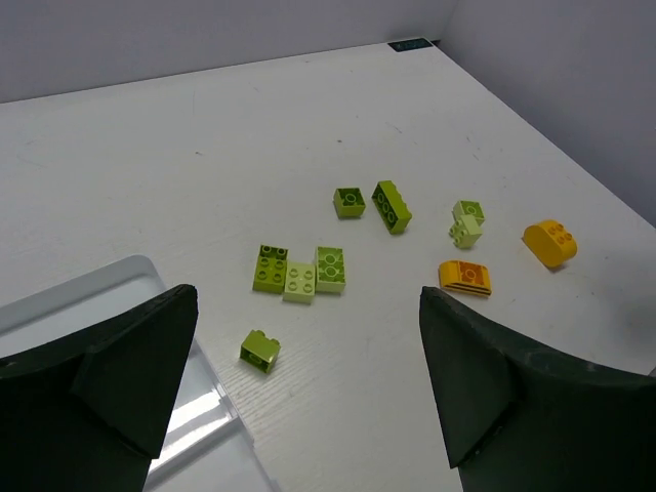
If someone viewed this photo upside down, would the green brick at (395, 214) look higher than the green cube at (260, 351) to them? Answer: no
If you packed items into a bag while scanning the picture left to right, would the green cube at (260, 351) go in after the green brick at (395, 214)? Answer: no
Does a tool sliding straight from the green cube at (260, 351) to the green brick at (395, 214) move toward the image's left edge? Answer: no
